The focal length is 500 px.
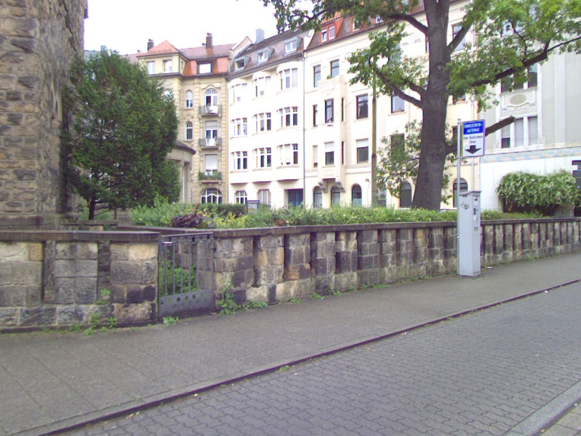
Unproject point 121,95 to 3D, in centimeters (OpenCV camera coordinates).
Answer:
(-467, -324, 1324)

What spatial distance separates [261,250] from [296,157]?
146 feet

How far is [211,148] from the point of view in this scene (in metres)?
55.4

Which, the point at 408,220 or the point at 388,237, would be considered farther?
the point at 408,220

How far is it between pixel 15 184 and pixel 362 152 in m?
39.0

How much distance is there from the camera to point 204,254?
6.63 meters

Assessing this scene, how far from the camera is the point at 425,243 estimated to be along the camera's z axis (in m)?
10.3

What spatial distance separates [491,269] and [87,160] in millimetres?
9813

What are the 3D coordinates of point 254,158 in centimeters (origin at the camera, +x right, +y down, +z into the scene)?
(-380, -591, 5117)

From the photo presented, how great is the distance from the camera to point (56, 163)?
11.7 m

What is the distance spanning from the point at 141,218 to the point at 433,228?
5.94m

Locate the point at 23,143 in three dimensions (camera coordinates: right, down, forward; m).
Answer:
(-4.59, -1.23, 8.16)

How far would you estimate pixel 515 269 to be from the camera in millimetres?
11745

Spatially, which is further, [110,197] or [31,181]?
[110,197]

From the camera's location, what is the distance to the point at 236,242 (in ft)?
22.2

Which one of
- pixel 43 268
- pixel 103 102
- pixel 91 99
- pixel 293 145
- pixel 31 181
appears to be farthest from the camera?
pixel 293 145

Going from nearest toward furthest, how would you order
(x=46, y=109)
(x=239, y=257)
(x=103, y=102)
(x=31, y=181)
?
1. (x=239, y=257)
2. (x=31, y=181)
3. (x=46, y=109)
4. (x=103, y=102)

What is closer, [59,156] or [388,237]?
[388,237]

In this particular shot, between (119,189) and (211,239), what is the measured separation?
6.67 meters

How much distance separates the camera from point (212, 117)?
55.3m

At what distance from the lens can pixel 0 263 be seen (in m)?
5.18

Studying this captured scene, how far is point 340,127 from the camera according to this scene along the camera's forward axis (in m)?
42.8

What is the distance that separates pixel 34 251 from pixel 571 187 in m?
31.4
